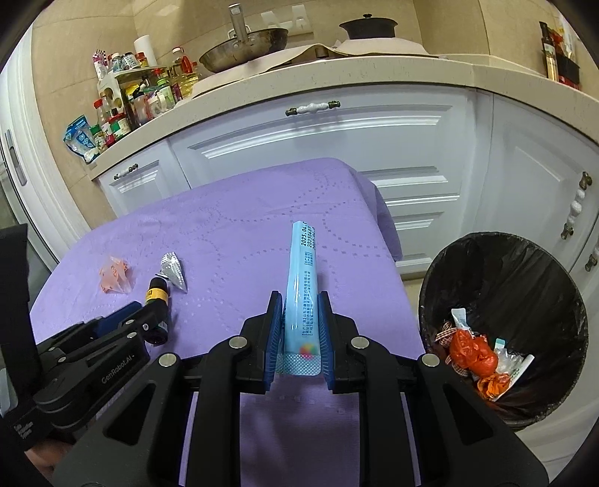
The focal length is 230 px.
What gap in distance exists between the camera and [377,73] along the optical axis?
36.4 cm

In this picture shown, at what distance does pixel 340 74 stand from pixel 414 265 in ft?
2.112

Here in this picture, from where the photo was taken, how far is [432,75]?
1.115 feet

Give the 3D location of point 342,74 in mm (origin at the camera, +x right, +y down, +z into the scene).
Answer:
(86, -341, 375)

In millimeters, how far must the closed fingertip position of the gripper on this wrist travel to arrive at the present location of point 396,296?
73

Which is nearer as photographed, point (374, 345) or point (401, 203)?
point (374, 345)

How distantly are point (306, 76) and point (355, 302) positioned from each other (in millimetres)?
445

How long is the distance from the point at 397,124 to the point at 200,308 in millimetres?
523

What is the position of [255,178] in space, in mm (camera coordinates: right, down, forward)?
(-72, -102, 360)

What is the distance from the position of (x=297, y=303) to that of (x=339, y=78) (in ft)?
1.511

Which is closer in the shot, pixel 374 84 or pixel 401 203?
pixel 374 84

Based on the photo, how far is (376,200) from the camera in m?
0.439

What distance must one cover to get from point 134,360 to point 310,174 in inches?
12.22

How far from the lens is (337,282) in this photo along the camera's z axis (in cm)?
17.4

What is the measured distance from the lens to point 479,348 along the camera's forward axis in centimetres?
22.6

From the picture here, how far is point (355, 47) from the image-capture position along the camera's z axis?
1.420 ft

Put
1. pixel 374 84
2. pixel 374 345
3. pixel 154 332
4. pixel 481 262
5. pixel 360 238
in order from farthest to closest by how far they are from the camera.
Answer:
pixel 374 84, pixel 481 262, pixel 360 238, pixel 154 332, pixel 374 345

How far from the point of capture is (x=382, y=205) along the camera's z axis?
0.459 metres

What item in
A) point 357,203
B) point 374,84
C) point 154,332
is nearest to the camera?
point 154,332

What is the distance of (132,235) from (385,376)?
43.7 cm

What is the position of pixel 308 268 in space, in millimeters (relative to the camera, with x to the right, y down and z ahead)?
(4, 14, 125)

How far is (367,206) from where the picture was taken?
25.1 centimetres

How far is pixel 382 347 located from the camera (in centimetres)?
7.3

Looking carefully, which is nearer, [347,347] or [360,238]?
[347,347]

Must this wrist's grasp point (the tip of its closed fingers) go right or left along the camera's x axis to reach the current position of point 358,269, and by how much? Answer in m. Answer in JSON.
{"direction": "right", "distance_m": 0.045}

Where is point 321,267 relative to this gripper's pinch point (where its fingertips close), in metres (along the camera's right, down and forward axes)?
(0.016, -0.015, 0.059)

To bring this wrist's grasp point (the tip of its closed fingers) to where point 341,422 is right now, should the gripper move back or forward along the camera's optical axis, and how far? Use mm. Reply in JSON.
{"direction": "back", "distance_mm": 33}
